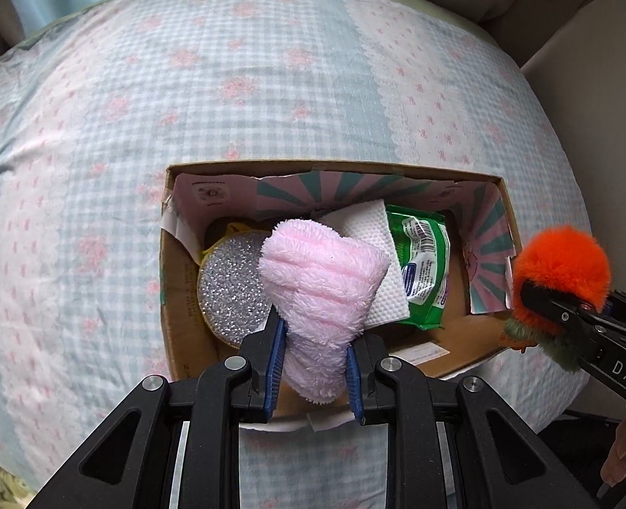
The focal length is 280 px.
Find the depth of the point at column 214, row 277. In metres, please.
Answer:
0.210 m.
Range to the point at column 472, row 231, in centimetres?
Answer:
28.7 cm.
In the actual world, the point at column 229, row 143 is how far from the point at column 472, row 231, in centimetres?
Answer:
30.1 cm.
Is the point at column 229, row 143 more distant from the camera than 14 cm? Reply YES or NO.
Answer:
YES.
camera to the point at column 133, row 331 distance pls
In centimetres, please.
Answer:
22.8 cm.
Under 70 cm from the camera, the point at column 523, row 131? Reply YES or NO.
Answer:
YES.
